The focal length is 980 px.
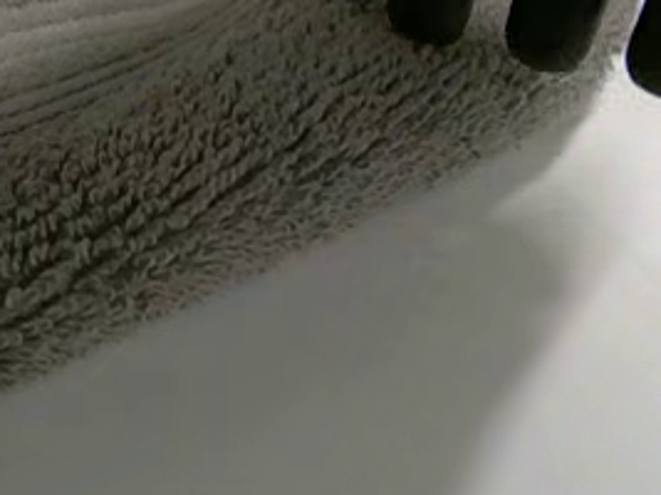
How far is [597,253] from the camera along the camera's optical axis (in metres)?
0.194

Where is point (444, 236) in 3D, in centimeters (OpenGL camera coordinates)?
(2.0, 0.2, -17.5)

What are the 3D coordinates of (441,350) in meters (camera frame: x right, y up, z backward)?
(0.018, -0.017, -0.159)

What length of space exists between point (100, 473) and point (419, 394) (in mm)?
51

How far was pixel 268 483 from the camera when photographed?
0.433 feet

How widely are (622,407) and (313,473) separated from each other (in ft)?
0.210

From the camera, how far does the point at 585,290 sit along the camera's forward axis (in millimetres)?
186

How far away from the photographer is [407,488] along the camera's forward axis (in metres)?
0.140

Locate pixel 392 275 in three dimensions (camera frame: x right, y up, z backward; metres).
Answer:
(0.010, -0.005, -0.163)

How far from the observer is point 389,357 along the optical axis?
0.153 meters

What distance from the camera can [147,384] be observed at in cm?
13.3

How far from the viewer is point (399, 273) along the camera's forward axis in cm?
16.4

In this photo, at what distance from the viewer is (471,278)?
0.172 meters

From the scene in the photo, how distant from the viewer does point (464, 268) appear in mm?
173
